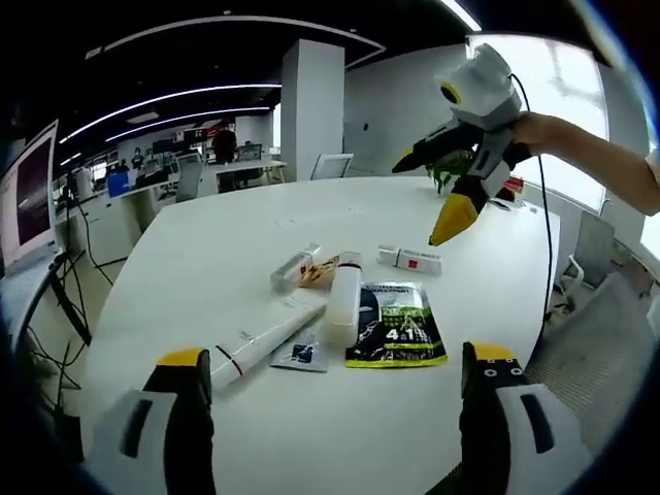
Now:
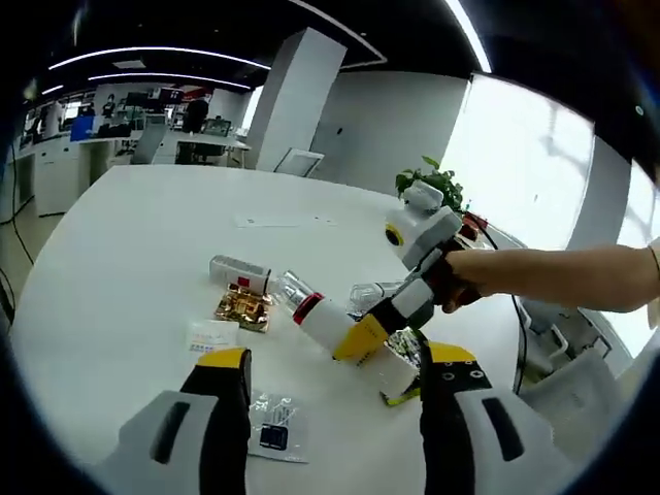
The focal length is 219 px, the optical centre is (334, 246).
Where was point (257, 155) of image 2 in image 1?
[294, 168]
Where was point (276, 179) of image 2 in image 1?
[313, 185]
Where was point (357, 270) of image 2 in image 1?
[384, 241]
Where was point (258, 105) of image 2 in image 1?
[281, 122]
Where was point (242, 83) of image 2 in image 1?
[261, 105]
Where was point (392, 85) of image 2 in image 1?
[399, 69]
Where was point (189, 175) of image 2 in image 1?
[233, 199]
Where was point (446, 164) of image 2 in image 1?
hidden
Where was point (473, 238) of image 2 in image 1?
[512, 199]
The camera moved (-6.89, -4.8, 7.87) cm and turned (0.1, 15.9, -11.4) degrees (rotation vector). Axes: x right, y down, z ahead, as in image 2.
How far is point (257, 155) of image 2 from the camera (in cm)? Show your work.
In image 1: (294, 168)
Lens distortion: too large to triangulate
Depth by eye ≈ 242.4 cm
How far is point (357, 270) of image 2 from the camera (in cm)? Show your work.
In image 1: (384, 241)
Lens distortion: small
With the camera's turn undone = (384, 241) rotated by (-0.1, -15.9, 11.4) degrees = (323, 245)
Disparity in x = 323 − 357 = -34 px
Pixels from centre = 323 − 334 = -11 px
Depth = (focal length × move right − pixels from centre × move ahead) / disparity = (219 × (-6.89) − (-11) × 7.87) / (-34) = (-1508.91 − (-86.57)) / (-34) = -1422.34 / (-34) = 41.8 cm
